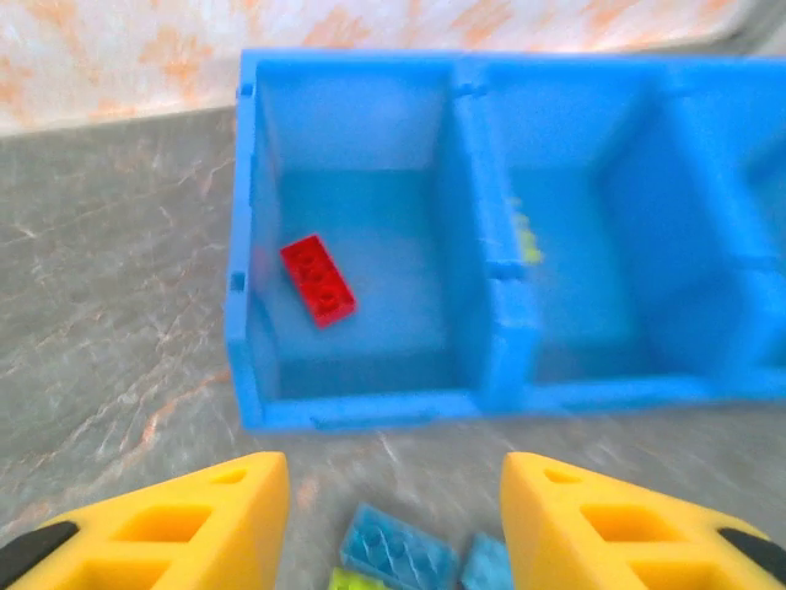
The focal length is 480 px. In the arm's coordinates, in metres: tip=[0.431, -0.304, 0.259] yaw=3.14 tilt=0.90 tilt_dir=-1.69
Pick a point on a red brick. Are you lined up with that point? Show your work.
Red brick: pixel (317, 280)
Going straight down, the gripper lands at: (347, 510)
Offset right in the image ≈ -0.027 m
Offset up in the image ≈ 0.153 m
Image right, in the arm's axes = (cos(yaw), sin(yaw)) = (cos(3.14), sin(3.14)) = (-1.000, 0.002)
Image up, in the arm's axes = (-sin(yaw), cos(yaw)) = (-0.002, -1.000)
Move = offset right × image right + offset up × image up = -0.027 × (-1.000, 0.002) + 0.153 × (-0.002, -1.000) = (0.027, -0.153) m
Target = tip + move = (0.431, -0.304) + (0.027, -0.153) = (0.458, -0.457) m
Distance to move = √(0.027² + (-0.153)²) = 0.155 m
Lined up (within 0.02 m)? 0.155 ≥ 0.02, so no
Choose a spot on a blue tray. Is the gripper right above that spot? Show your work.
Blue tray: pixel (369, 406)
Going straight down, the gripper lands at: (347, 510)
Offset right in the image ≈ 0.009 m
Offset up in the image ≈ 0.055 m
Image right, in the arm's axes = (cos(yaw), sin(yaw)) = (cos(3.14), sin(3.14)) = (-1.000, 0.002)
Image up, in the arm's axes = (-sin(yaw), cos(yaw)) = (-0.002, -1.000)
Move = offset right × image right + offset up × image up = 0.009 × (-1.000, 0.002) + 0.055 × (-0.002, -1.000) = (-0.009, -0.055) m
Target = tip + move = (0.431, -0.304) + (-0.009, -0.055) = (0.422, -0.359) m
Distance to move = √((-0.009)² + (-0.055)²) = 0.056 m
Lined up (within 0.02 m)? 0.056 ≥ 0.02, so no
